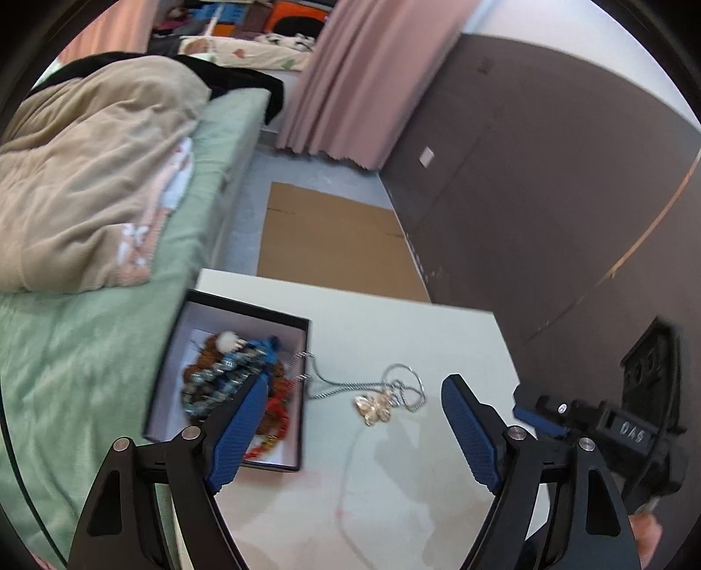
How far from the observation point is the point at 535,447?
0.199ft

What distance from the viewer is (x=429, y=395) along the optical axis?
11.17 inches

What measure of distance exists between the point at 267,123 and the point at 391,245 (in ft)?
2.875

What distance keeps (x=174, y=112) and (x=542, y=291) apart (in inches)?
38.67

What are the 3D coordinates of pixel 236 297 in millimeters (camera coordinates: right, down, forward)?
(-120, -7, 261)

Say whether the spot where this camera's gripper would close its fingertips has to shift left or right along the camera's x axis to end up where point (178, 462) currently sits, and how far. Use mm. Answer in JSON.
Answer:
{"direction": "left", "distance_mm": 49}

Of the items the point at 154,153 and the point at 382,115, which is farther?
the point at 382,115

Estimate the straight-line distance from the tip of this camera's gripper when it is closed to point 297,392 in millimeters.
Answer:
72

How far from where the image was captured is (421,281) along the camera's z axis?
45.07 inches

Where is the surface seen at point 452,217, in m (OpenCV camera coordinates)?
(0.409, -0.359, 1.015)

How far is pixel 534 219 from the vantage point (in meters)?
0.660

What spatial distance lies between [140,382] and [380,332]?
0.848 ft

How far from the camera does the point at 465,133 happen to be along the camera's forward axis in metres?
0.935

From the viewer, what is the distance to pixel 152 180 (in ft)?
0.891

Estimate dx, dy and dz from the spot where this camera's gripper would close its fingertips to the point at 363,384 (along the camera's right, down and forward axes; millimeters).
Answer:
(11, 45, 131)

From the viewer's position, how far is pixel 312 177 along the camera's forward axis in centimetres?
134.0

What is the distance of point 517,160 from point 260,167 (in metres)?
1.195

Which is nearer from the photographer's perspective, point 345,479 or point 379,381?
point 345,479

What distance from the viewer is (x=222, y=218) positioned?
0.494 m

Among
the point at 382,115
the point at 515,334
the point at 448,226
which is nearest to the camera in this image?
the point at 515,334

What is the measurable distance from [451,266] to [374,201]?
660 millimetres

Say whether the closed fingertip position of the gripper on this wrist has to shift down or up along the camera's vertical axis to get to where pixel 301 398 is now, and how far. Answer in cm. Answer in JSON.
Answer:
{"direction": "down", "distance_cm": 2.9}

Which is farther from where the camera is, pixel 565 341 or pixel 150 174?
pixel 565 341

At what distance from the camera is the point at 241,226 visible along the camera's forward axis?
3.082 ft

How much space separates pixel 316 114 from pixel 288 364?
1.461m

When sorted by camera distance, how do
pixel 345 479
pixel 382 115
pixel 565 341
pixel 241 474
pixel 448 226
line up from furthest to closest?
pixel 382 115 > pixel 448 226 > pixel 565 341 > pixel 345 479 > pixel 241 474

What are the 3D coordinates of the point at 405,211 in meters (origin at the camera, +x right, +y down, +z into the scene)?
(0.277, -0.486, 1.340)
